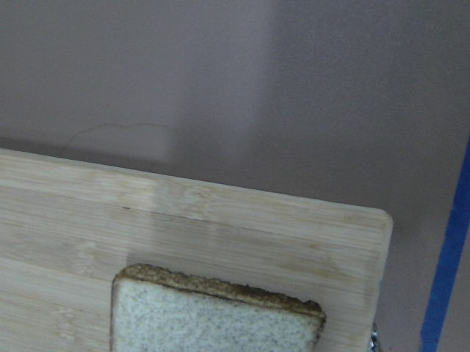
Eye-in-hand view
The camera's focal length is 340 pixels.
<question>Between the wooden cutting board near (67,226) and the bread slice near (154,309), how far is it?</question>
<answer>7.1cm</answer>
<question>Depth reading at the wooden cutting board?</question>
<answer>19.7cm</answer>
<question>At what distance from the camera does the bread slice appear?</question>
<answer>17.7cm</answer>
